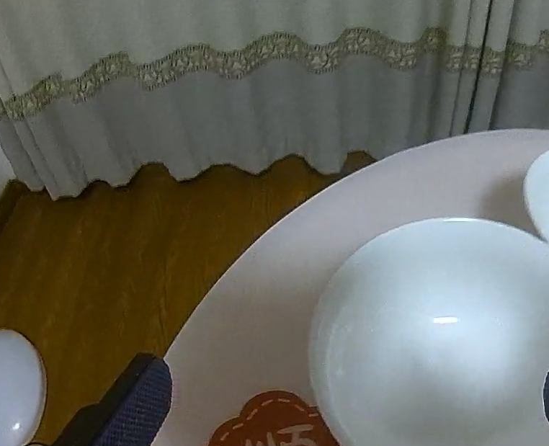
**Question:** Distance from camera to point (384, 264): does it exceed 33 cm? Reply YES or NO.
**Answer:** NO

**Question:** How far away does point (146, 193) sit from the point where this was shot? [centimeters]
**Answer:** roughly 144 cm

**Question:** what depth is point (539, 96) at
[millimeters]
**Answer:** roughly 1031 mm

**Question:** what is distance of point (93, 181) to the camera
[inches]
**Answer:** roughly 60 in

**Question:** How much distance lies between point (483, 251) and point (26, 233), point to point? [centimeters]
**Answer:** roughly 155 cm

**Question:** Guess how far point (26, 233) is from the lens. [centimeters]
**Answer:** roughly 141 cm

